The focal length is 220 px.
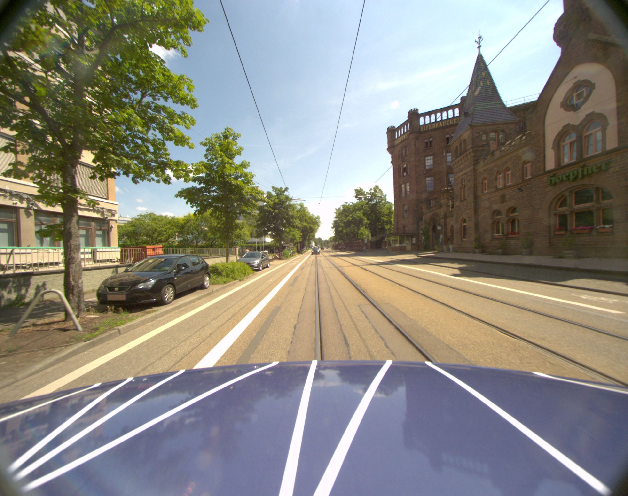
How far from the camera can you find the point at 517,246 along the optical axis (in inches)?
646

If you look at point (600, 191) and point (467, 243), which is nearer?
point (600, 191)

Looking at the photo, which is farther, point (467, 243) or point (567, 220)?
point (467, 243)

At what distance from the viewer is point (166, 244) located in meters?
32.7

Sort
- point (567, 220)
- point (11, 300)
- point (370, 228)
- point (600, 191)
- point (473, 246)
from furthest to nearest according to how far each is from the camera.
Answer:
point (370, 228) → point (473, 246) → point (567, 220) → point (600, 191) → point (11, 300)

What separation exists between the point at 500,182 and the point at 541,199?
4.52 metres

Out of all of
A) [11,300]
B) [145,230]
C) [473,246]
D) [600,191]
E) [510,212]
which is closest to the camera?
[11,300]

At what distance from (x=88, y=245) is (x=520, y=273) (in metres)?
29.2

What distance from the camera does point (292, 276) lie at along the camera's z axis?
12548mm

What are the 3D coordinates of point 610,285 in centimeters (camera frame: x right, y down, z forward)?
(980, 117, 733)

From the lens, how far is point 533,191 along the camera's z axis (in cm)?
1467

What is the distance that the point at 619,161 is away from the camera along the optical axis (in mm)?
10496

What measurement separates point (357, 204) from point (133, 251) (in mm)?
57921

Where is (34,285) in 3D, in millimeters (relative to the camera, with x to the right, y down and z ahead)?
(-8889, 1121, 6983)

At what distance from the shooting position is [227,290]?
385 inches

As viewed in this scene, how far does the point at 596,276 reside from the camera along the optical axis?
8.60 metres

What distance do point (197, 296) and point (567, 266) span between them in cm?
1647

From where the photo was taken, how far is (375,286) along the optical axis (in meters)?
8.74

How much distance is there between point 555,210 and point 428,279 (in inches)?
434

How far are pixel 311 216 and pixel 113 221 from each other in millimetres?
46792

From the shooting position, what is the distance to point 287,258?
103 feet

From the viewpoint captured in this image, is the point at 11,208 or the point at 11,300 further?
the point at 11,208

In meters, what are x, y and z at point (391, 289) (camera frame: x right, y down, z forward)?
(2.75, 1.40, 7.96)
